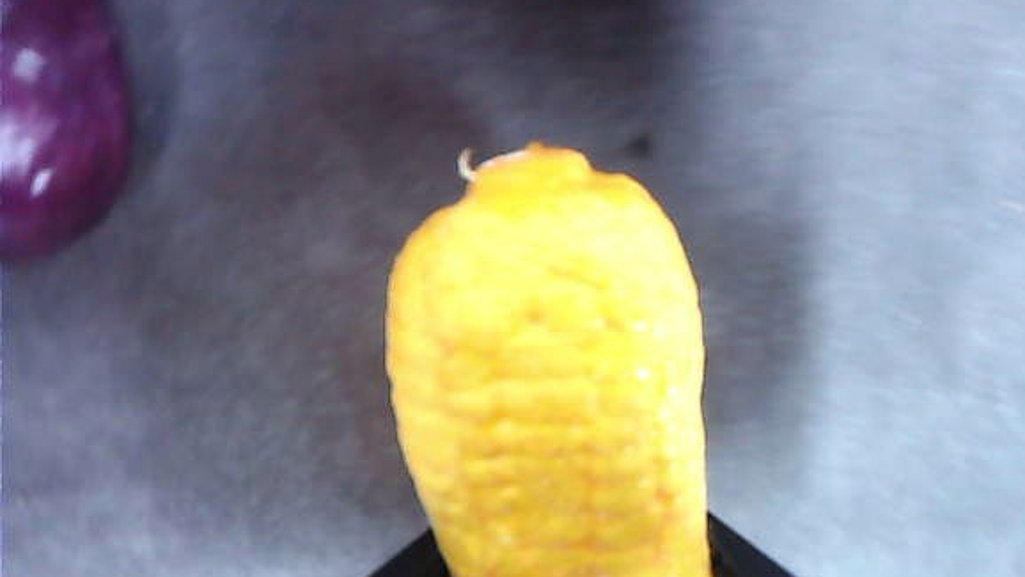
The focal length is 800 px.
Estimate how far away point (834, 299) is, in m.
0.157
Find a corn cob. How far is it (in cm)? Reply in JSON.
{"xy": [548, 428], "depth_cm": 9.5}
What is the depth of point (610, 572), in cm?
10.0
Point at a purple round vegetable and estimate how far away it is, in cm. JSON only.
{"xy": [54, 98], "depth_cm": 9.3}
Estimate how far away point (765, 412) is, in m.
0.157
